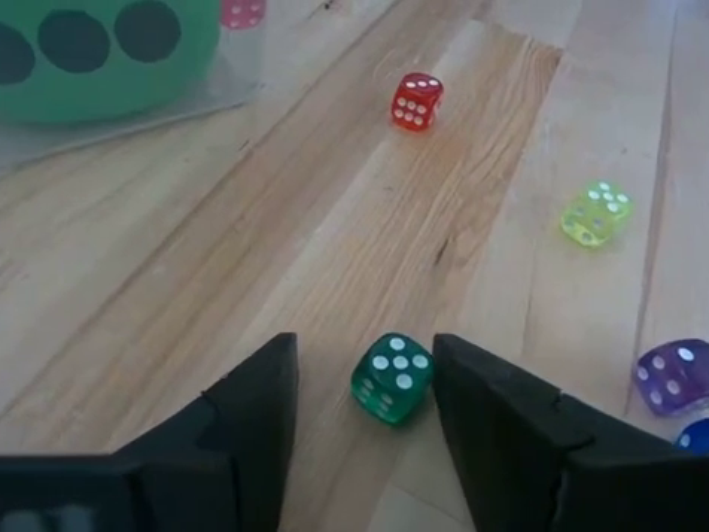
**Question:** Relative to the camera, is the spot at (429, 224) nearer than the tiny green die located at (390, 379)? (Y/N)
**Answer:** N

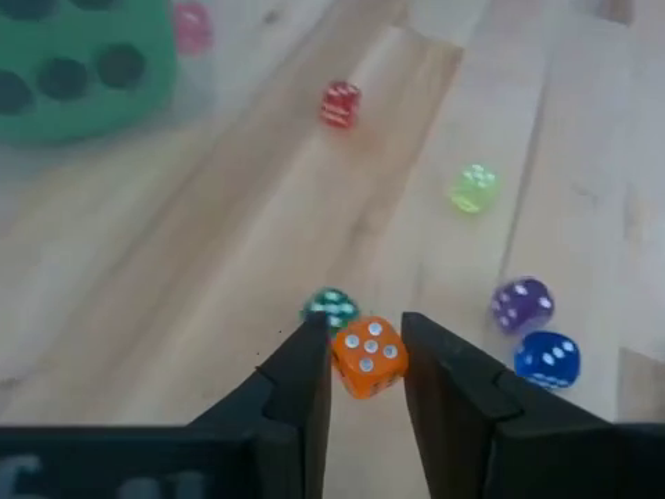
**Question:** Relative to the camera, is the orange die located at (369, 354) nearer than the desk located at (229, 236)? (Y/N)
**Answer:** Y

